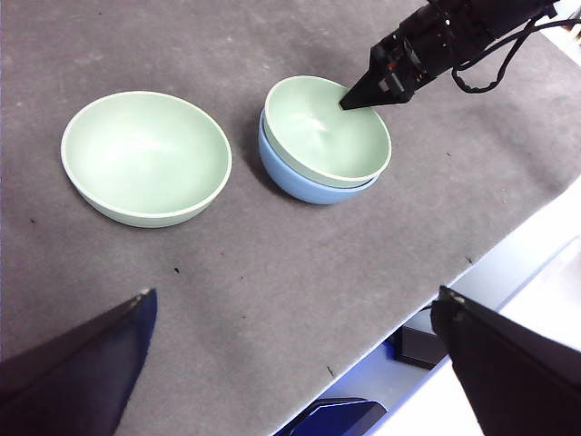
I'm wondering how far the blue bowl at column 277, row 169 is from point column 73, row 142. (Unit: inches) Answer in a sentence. Measured in 3D, the distance from point column 73, row 142 to the blue bowl at column 277, row 169 is 6.9 in.
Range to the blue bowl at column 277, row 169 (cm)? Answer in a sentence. Relative to the camera, the blue bowl at column 277, row 169 sits at a depth of 39.7 cm.
